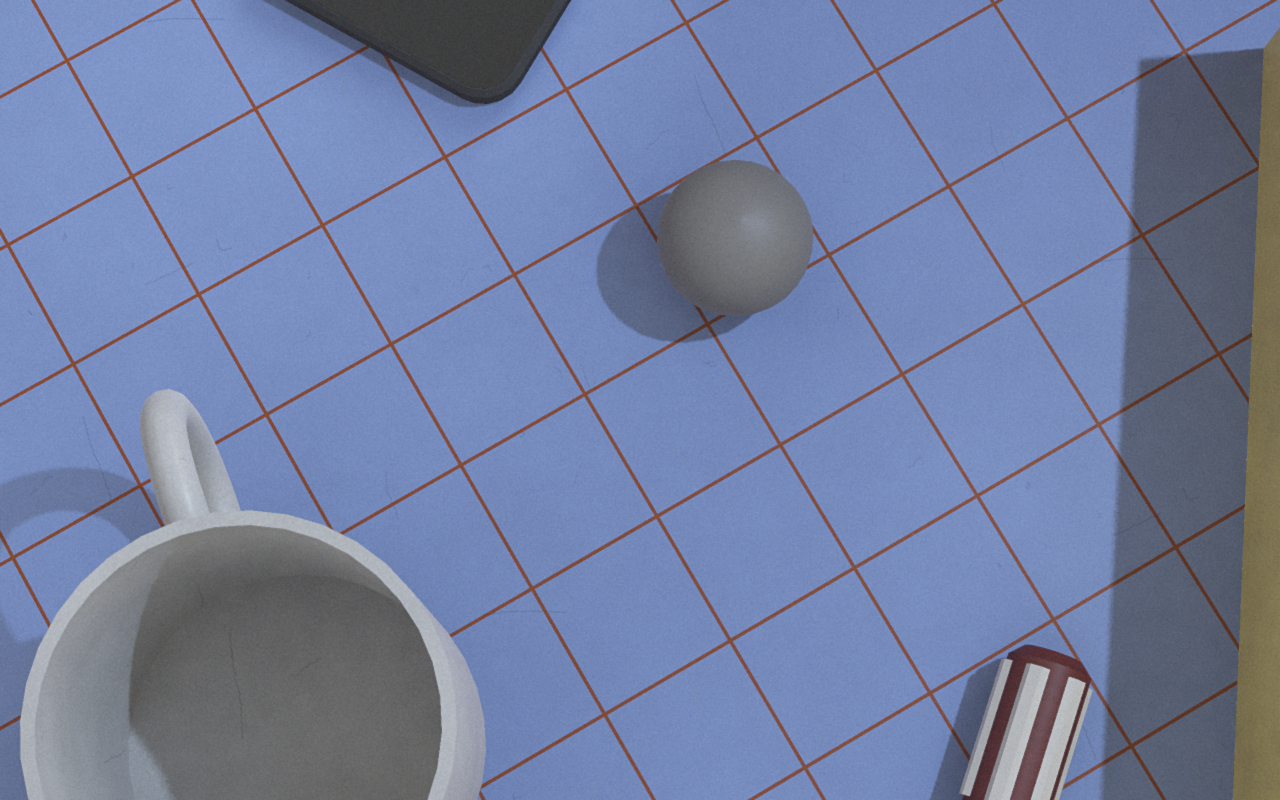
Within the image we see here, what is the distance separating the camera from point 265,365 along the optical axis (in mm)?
593

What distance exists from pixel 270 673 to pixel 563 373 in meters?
0.102

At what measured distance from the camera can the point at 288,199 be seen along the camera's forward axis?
1.972 feet

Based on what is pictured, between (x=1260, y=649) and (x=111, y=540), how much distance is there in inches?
10.88

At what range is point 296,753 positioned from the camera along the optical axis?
1.875ft

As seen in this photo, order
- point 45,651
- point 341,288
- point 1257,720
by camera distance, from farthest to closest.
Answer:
1. point 341,288
2. point 1257,720
3. point 45,651

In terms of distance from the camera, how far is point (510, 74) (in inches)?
23.57

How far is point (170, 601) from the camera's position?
1.796 feet

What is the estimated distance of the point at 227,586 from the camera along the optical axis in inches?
22.42

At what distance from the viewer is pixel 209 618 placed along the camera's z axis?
577 millimetres

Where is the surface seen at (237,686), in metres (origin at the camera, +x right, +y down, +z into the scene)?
(-0.097, 0.069, 0.574)

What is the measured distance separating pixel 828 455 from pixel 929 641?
0.169 feet

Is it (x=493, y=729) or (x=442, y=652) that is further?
(x=493, y=729)

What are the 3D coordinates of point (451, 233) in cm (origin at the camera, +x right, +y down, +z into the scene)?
(-4.7, -4.2, 59.9)

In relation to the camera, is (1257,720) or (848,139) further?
(848,139)

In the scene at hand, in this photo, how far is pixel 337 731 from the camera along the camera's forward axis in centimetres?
57.2

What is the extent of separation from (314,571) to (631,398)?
0.089 meters
